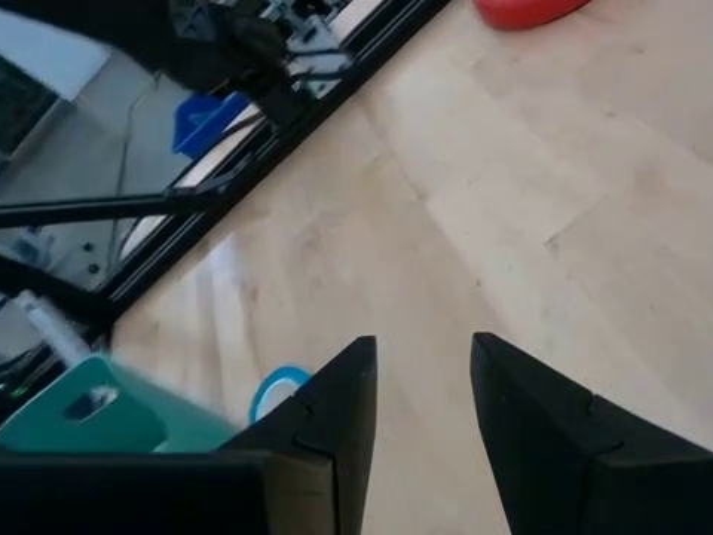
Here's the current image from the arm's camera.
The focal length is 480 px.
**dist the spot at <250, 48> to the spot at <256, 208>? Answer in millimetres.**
About 164 mm

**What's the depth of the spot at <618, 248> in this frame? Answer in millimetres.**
About 260 mm

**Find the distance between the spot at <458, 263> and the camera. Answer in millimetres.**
About 327 mm

